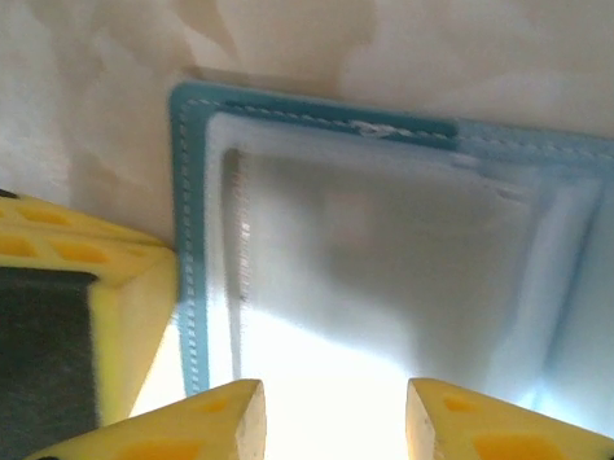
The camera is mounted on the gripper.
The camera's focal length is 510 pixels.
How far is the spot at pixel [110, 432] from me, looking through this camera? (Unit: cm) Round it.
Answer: Somewhere near 7 centimeters.
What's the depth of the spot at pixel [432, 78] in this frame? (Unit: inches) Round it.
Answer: Depth: 3 inches.
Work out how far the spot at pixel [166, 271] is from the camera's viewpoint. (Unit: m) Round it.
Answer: That's 0.11 meters.
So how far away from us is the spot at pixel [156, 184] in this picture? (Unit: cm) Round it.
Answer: Roughly 12 centimeters.
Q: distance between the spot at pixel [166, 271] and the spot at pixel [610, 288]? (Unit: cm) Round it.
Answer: approx 9 centimeters
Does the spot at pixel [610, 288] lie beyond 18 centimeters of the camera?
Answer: No.
